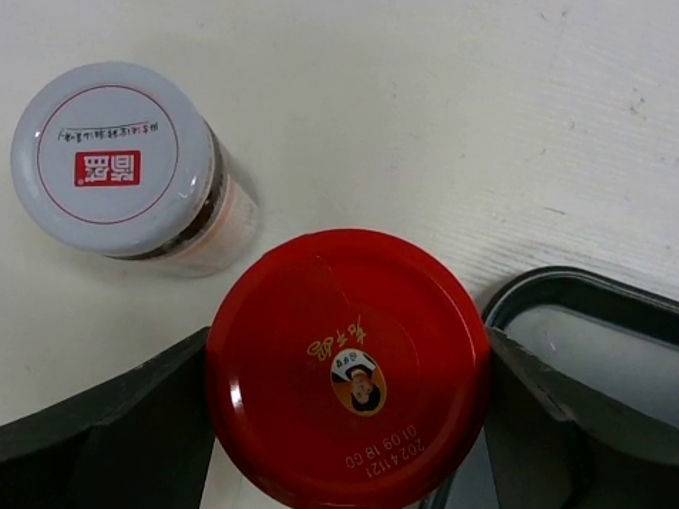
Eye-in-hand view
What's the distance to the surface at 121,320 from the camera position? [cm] Approx. 26.6 centimeters.
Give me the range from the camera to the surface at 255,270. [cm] Approx. 12.9 centimeters.
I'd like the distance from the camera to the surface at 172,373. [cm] Approx. 11.3 centimeters.
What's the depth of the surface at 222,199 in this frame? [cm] Approx. 20.2 centimeters.
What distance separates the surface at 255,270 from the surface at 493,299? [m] Approx. 0.138 meters.
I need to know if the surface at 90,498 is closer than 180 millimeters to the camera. Yes.
